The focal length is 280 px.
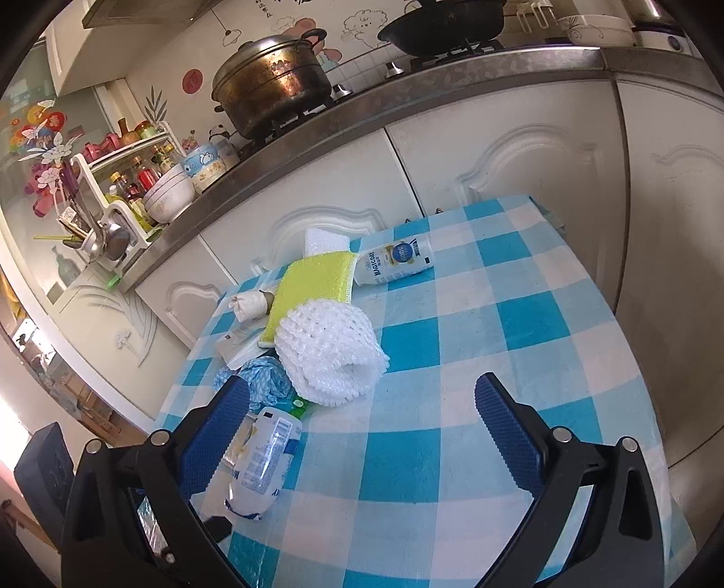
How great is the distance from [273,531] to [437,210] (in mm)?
450

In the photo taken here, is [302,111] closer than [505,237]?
No

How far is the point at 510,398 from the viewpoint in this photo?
85 mm

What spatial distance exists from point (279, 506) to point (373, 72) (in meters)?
0.983

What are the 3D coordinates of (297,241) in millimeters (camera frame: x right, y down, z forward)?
(-117, -103, 479)

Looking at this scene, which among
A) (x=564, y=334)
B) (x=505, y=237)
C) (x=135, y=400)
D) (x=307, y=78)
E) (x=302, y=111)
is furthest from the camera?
(x=135, y=400)

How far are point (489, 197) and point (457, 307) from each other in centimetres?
23.5

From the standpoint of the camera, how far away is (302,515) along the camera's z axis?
0.520ft

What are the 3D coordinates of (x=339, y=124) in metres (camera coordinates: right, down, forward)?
(-0.033, -0.234, 0.319)

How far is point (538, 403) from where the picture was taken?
153mm

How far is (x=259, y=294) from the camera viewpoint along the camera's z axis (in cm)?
33.3

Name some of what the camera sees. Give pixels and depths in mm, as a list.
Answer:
- white foam netting [333,358]: 189 mm

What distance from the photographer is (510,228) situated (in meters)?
0.302

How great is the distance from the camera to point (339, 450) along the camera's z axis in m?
0.194

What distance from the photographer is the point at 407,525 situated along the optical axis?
0.130m

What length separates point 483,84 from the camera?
0.855 feet

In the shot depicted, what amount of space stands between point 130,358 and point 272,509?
0.806 m

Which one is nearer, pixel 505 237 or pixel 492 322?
pixel 492 322
